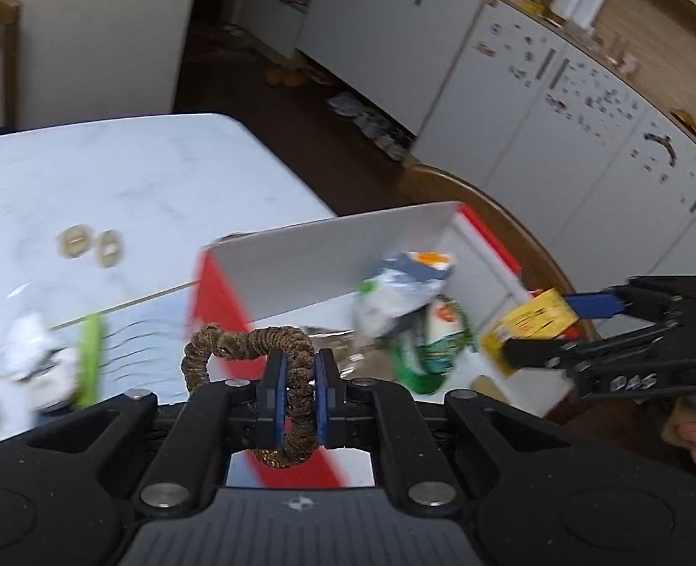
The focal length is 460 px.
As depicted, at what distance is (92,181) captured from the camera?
1.394 ft

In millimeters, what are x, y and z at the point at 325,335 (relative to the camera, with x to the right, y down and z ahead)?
(-18, 43, 370)

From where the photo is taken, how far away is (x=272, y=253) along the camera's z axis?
33.3 cm

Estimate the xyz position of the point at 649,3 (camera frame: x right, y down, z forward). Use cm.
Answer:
(134.5, -114.2, 136.1)

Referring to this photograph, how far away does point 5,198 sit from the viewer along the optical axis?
361mm

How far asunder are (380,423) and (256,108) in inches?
90.69

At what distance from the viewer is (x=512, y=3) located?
154.9 centimetres

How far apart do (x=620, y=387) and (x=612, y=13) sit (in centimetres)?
207.2

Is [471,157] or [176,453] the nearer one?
[176,453]

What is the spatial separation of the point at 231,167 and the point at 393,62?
1800 mm

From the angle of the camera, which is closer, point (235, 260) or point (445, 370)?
point (235, 260)

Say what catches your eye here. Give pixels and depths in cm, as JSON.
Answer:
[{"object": "brown hair scrunchie", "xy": [242, 347], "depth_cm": 15.2}, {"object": "white crumpled wrapper", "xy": [27, 344], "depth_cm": 26.9}, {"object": "green tube", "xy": [87, 360], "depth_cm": 29.3}]

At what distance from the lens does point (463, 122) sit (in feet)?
6.24

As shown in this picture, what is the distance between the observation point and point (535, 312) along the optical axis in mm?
271

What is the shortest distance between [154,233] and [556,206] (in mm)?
1716

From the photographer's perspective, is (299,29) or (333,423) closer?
(333,423)

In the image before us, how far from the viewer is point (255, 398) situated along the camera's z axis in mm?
107

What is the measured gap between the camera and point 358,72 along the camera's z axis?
7.191ft
